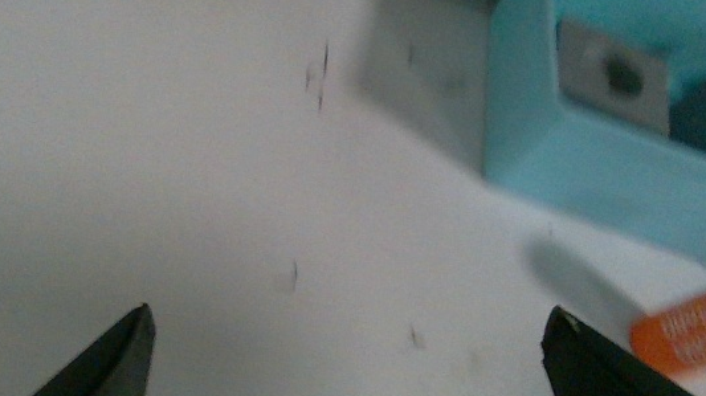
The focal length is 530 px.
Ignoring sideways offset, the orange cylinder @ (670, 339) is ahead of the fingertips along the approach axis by 174 millimetres.
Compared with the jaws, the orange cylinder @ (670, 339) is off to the right.
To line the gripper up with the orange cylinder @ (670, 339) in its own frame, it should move 242 millimetres to the right and 181 millimetres down.
